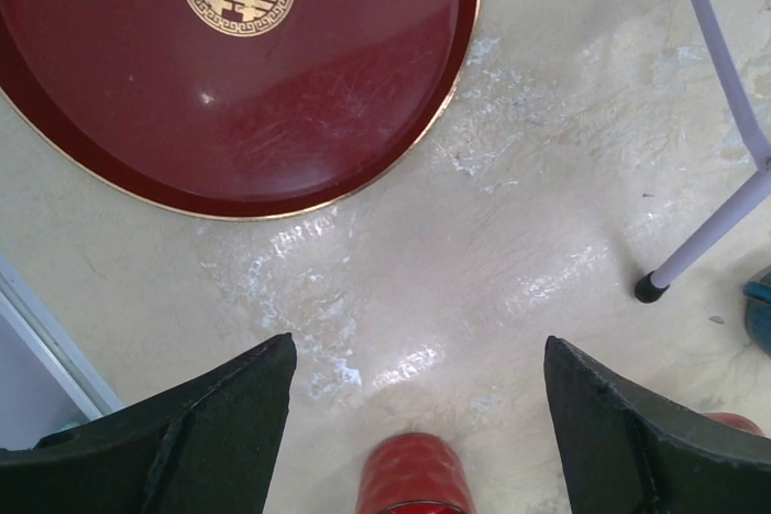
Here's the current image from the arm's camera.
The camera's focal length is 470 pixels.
(1) If the image were flipped top to bottom before planning, on which side, right or left, would the red plate at x=238, y=107 appear?
Solution: left
(2) Which half of the frame is the worse place to drop a tool that must not touch the part of the red plate at x=238, y=107, right or left?
Solution: left
